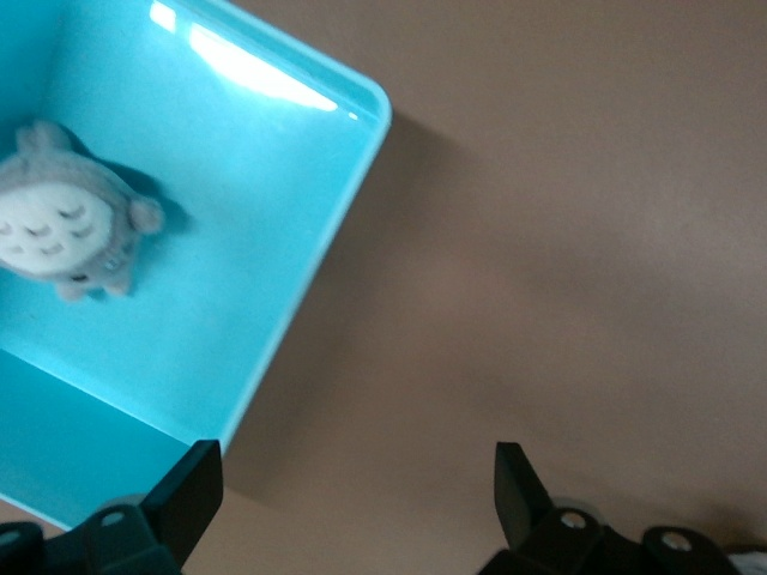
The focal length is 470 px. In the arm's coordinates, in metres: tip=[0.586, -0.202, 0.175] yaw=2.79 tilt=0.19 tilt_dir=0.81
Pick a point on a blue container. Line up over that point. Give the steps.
Blue container: at (239, 180)
Where the gripper would land: (391, 314)
Offset right in the picture: about -0.103 m
Offset up in the picture: about 0.097 m
Picture right, in the arm's axes = (cos(yaw), sin(yaw)) = (cos(2.79), sin(2.79)) = (-0.939, 0.344)
Picture up, in the arm's axes = (-sin(yaw), cos(yaw)) = (-0.344, -0.939)
Move = offset right * picture right + offset up * picture up = -0.103 * (-0.939, 0.344) + 0.097 * (-0.344, -0.939) = (0.063, -0.127) m
New position = tip + move = (0.586, -0.202) + (0.063, -0.127) = (0.649, -0.329) m
Length of the move = sqrt(0.063^2 + (-0.127)^2) = 0.142 m
Lined up before moving (within 0.02 m)? 0.142 >= 0.02, so no
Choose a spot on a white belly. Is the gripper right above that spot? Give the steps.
White belly: at (65, 229)
Where the gripper would land: (391, 314)
Offset right in the picture: about -0.191 m
Offset up in the picture: about 0.071 m
Picture right, in the arm's axes = (cos(yaw), sin(yaw)) = (cos(2.79), sin(2.79)) = (-0.939, 0.344)
Picture up, in the arm's axes = (-sin(yaw), cos(yaw)) = (-0.344, -0.939)
Move = offset right * picture right + offset up * picture up = -0.191 * (-0.939, 0.344) + 0.071 * (-0.344, -0.939) = (0.155, -0.132) m
New position = tip + move = (0.586, -0.202) + (0.155, -0.132) = (0.741, -0.334) m
Length of the move = sqrt(0.155^2 + (-0.132)^2) = 0.204 m
Lined up (within 0.02 m)? 0.204 >= 0.02, so no
